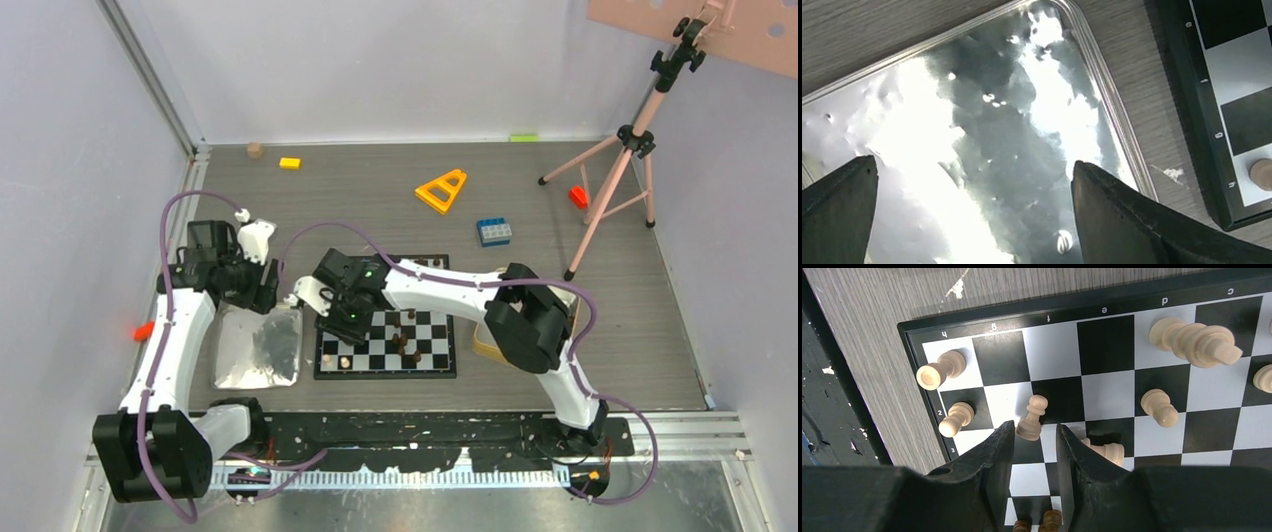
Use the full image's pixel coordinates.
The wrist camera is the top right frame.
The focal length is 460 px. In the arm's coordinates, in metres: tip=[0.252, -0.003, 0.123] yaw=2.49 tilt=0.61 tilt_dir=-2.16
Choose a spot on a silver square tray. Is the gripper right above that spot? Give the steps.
Silver square tray: at (851, 131)
Going straight down, the gripper lands at: (981, 93)
Offset right in the picture ≈ -0.075 m
Offset up in the picture ≈ -0.023 m
Picture right, in the arm's axes = (cos(yaw), sin(yaw)) = (cos(2.49), sin(2.49)) = (-0.795, 0.606)
Picture up, in the arm's axes = (-sin(yaw), cos(yaw)) = (-0.606, -0.795)
Move = offset right × picture right + offset up × picture up = -0.075 × (-0.795, 0.606) + (-0.023) × (-0.606, -0.795) = (0.074, -0.027) m
Goal = tip + move = (0.252, -0.003) + (0.074, -0.027) = (0.326, -0.030) m
Length of the move = √(0.074² + (-0.027)²) = 0.079 m
Lined up (within 0.02 m)? 0.079 ≥ 0.02, so no
